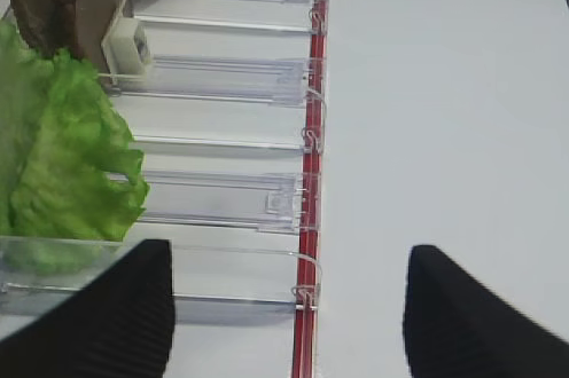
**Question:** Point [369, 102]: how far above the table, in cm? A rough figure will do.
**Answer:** About 0 centimeters.

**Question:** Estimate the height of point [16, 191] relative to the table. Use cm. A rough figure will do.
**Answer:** About 4 centimeters.

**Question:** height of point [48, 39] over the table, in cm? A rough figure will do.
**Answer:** About 6 centimeters.

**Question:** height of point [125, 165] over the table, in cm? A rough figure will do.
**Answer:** About 7 centimeters.

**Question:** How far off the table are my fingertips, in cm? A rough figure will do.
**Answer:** About 18 centimeters.

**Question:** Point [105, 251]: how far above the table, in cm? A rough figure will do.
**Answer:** About 2 centimeters.

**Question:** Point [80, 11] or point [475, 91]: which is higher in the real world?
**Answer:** Point [80, 11].

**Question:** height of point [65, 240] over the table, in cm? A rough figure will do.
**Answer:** About 3 centimeters.

